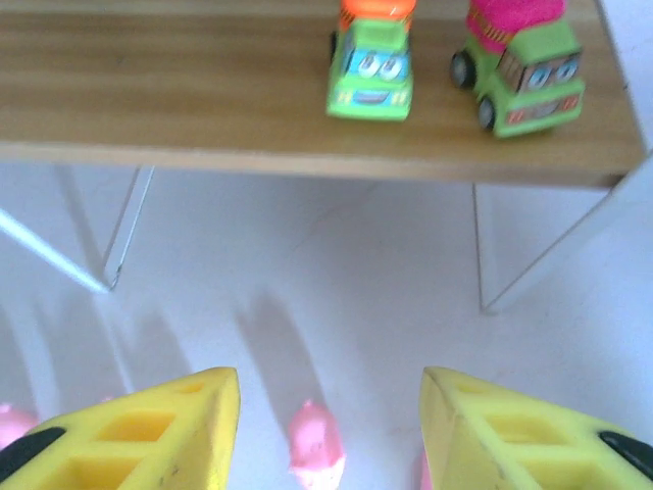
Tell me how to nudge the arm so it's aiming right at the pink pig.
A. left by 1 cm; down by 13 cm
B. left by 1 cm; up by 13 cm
A
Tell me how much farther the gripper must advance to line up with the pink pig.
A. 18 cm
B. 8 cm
B
